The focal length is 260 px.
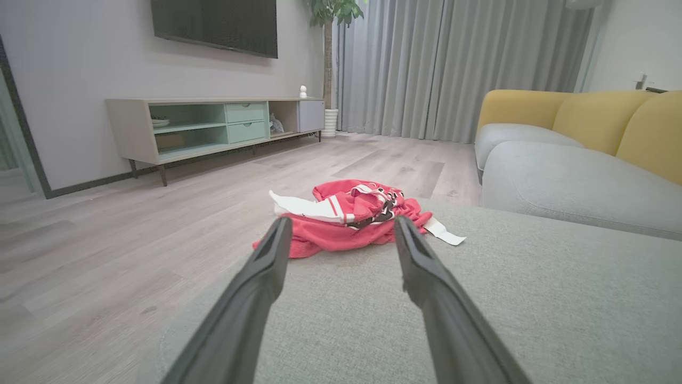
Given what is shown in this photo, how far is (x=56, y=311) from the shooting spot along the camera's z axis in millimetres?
689

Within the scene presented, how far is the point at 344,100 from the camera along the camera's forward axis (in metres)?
3.930

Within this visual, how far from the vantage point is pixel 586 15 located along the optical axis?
2.590 meters

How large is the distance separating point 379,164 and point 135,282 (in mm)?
1844

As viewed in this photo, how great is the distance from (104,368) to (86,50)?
1705 millimetres

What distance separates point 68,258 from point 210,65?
1738 mm

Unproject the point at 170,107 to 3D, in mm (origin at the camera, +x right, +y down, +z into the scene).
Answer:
(-1197, -676, 1791)

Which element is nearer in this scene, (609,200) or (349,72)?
(609,200)

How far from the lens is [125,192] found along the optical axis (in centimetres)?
148.3

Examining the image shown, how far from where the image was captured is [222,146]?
1912mm

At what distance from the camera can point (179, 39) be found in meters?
1.719

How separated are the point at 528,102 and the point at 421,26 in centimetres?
173.0

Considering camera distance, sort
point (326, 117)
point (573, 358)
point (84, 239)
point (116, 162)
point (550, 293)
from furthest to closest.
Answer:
1. point (326, 117)
2. point (116, 162)
3. point (84, 239)
4. point (550, 293)
5. point (573, 358)

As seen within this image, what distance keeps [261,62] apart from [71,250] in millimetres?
2228

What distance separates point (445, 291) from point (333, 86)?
373.1 centimetres

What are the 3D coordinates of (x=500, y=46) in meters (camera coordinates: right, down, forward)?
(1.878, -1.854, 2.989)

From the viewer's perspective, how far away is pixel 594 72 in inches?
93.41

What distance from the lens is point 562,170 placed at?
797 millimetres

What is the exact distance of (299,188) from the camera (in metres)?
1.627

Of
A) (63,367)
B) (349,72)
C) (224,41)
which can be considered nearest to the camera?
(63,367)

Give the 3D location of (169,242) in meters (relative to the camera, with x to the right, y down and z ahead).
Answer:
(-0.690, 0.157, 1.033)

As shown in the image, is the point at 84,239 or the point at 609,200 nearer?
the point at 609,200
